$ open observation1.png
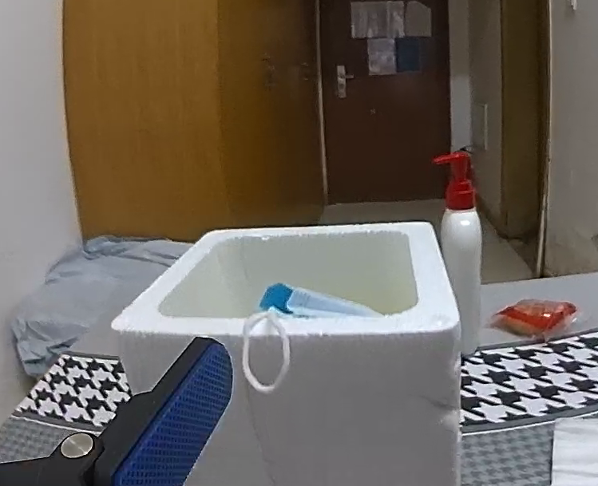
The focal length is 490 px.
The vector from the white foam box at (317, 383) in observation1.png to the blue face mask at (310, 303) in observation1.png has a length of 0.05 m.
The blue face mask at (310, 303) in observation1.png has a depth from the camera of 0.26 m.
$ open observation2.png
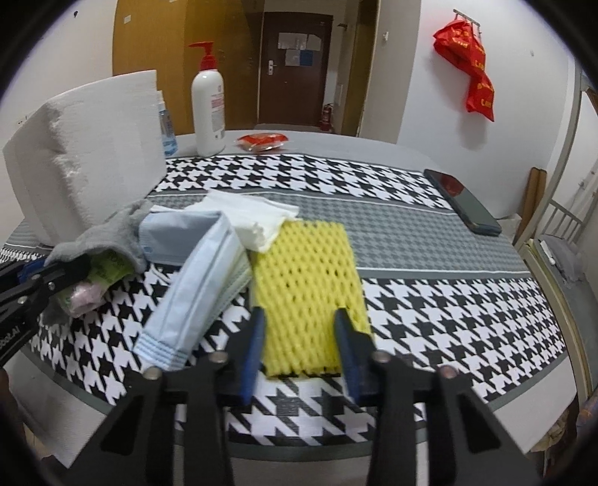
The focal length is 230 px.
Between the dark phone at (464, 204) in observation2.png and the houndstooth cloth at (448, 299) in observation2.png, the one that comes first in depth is the houndstooth cloth.
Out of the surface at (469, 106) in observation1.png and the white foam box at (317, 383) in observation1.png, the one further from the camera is the surface at (469, 106) in observation1.png.
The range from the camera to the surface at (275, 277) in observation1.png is 0.39 m.
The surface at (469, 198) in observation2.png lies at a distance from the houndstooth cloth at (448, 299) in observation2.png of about 0.23 m.
